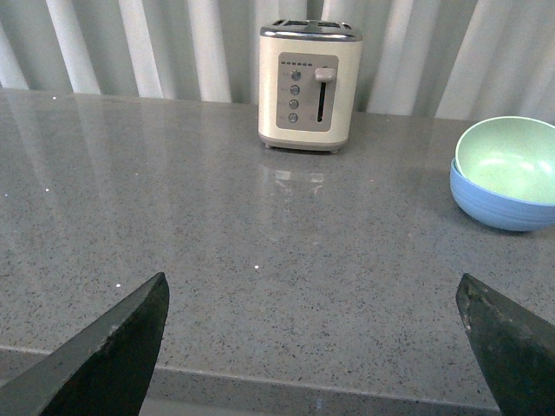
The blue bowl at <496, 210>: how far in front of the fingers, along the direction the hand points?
It's 246 mm.
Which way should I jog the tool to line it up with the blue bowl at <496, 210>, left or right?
right
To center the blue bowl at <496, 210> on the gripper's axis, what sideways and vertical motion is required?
It's 229 mm to the right and 114 mm down in the gripper's frame.
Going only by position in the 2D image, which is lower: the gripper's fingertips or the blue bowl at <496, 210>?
The gripper's fingertips are lower in the 2D image.
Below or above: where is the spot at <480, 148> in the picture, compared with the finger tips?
In the picture, the spot at <480, 148> is above the finger tips.
